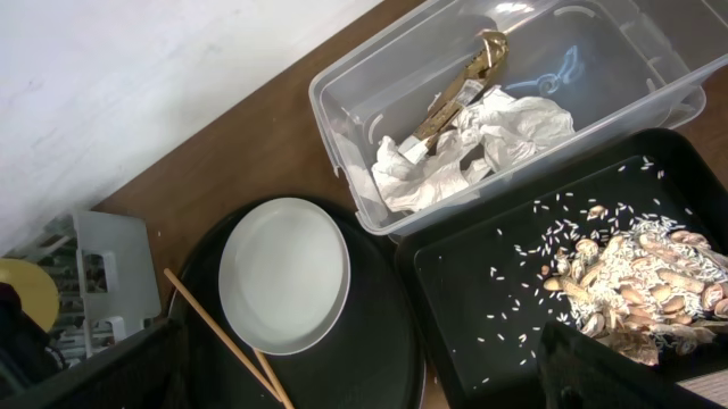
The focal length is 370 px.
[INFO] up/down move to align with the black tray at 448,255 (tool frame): down by 140 millimeters
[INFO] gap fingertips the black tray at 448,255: 309 millimeters
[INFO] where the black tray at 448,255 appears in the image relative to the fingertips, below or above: above
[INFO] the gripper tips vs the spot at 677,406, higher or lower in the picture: higher
